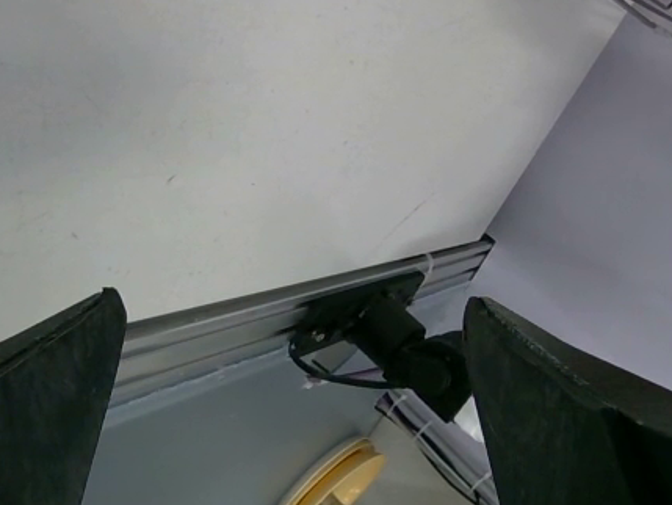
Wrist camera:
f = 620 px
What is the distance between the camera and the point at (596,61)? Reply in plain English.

29.1 in, roughly.

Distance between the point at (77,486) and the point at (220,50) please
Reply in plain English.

Best guess: 9.2 in.

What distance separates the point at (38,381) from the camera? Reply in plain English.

About 4.1 in.

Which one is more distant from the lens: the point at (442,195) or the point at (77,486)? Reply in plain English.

The point at (442,195) is further away.

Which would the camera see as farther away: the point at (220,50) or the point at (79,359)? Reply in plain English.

I think the point at (220,50).

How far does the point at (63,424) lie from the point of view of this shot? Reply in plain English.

4.5 in from the camera.

